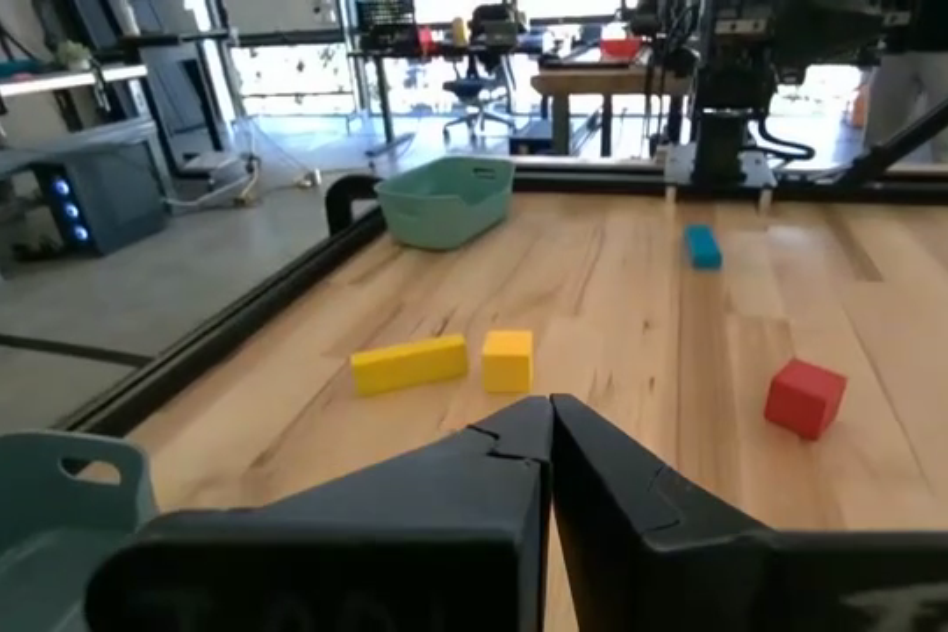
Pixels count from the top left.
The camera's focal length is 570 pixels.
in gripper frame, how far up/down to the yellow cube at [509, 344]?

8.2 cm down

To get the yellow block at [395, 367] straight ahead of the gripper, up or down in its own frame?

Down

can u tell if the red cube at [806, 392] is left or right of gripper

Right

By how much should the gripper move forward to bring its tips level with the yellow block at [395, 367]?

Approximately 24.2 cm

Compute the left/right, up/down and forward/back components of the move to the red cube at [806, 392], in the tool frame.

15.9 cm right, 8.6 cm down, 18.1 cm forward

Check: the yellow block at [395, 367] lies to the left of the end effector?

Yes

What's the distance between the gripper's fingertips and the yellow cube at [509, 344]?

Approximately 25.3 cm

